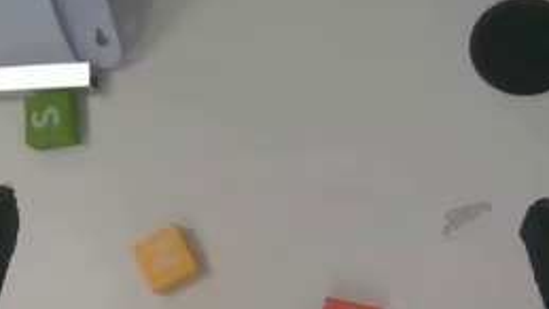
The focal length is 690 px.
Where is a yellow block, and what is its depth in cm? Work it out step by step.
Position in the image: (166, 259)
Opposite edges: (153, 234), (178, 284)
Size in pixels = √((178 − 153)² + (284 − 234)²) = 56 px
Physical size ≈ 3.2 cm
Distance = focal length × physical size ÷ size in pixels = 690 × 3.2 ÷ 56 = 39.4 cm
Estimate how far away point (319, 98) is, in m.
0.403
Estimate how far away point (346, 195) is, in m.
0.391
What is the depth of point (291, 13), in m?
0.415
